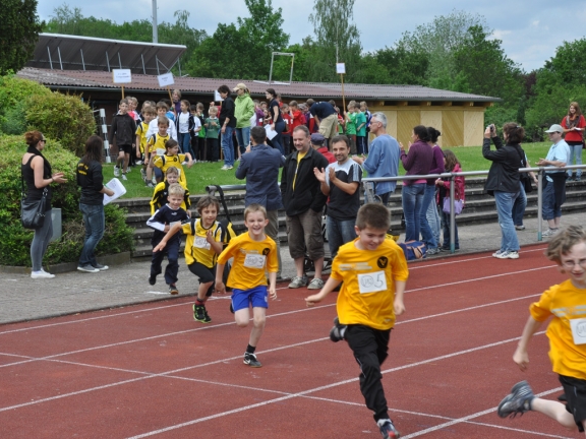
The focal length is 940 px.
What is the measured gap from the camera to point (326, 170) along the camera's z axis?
40.3ft

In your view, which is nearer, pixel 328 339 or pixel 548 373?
pixel 548 373

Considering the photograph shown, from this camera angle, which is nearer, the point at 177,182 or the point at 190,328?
the point at 190,328

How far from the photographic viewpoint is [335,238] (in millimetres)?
12525

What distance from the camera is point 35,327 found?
10.5 meters

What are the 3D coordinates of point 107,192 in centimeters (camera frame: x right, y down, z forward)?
(-282, -41, 1427)

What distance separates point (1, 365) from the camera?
863 cm

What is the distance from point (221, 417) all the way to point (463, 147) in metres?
29.3

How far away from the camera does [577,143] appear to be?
23571 mm

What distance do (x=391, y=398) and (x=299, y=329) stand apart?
9.79 feet

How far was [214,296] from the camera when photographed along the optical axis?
1234 centimetres

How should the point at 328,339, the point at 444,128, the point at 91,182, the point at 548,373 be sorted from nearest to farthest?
the point at 548,373 < the point at 328,339 < the point at 91,182 < the point at 444,128

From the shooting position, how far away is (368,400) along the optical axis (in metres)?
5.91

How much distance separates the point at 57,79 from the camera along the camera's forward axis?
29.2m

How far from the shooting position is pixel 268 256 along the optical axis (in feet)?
28.6

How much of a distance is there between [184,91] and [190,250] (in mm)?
22585

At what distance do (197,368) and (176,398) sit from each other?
1067 millimetres

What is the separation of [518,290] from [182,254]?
626 centimetres

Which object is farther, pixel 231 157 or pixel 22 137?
pixel 231 157

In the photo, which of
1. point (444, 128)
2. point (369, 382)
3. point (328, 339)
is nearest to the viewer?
point (369, 382)

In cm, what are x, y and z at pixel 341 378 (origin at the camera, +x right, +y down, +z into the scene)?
(39, 129, 764)

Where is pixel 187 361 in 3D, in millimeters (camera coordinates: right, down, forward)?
(-956, 1288, 8526)

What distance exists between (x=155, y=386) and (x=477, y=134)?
41392 mm
